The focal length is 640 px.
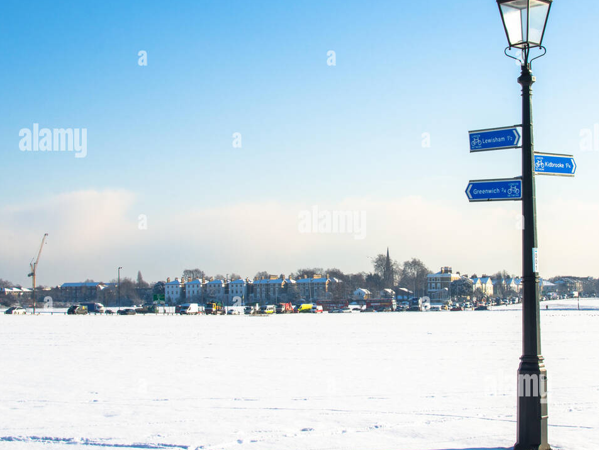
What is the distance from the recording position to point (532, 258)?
812 centimetres

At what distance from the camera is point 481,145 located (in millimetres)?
8573

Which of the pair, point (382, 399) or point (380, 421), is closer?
point (380, 421)

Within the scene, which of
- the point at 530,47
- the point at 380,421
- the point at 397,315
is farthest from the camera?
the point at 397,315

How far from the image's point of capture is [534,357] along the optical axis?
7889 mm

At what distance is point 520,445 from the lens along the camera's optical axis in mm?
7843

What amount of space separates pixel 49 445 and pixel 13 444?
0.53 meters

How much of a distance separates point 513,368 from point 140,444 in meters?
12.1

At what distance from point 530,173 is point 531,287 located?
1471 millimetres

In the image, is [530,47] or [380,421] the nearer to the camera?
[530,47]

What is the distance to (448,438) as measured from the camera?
28.7 ft

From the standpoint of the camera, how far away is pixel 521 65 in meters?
8.50

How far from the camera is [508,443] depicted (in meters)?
8.41

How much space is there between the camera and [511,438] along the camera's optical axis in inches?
345

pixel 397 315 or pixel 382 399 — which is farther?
pixel 397 315

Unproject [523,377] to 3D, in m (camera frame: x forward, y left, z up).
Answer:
(7.93, -2.83, -1.93)

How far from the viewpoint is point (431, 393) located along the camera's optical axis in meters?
13.2

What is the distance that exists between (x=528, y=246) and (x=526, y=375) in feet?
5.38

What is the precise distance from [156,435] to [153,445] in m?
0.69

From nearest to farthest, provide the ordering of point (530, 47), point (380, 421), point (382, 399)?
1. point (530, 47)
2. point (380, 421)
3. point (382, 399)

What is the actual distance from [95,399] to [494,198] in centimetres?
888

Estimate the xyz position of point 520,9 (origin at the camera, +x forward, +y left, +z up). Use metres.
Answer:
(8.12, -2.79, 2.71)

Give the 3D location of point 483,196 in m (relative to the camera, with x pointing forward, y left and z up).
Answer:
(8.54, -2.47, 0.37)
